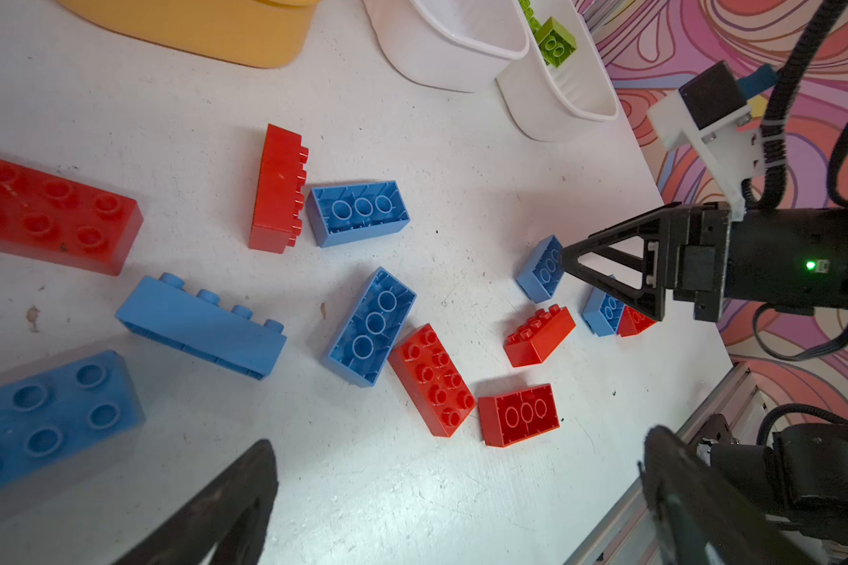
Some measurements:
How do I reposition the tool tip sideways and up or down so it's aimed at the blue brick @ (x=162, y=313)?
11.5 centimeters left and 1.1 centimeters up, then it's aligned.
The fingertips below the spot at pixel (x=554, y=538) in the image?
No.
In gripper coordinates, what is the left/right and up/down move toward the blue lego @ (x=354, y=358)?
The in-plane displacement from the gripper axis to the blue lego @ (x=354, y=358) amounts to 4.4 centimeters left and 3.9 centimeters down.
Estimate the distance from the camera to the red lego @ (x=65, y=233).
14.0 centimeters.
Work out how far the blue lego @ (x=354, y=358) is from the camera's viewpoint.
Depth: 19.2 centimeters.
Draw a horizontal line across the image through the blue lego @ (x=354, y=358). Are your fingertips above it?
No.
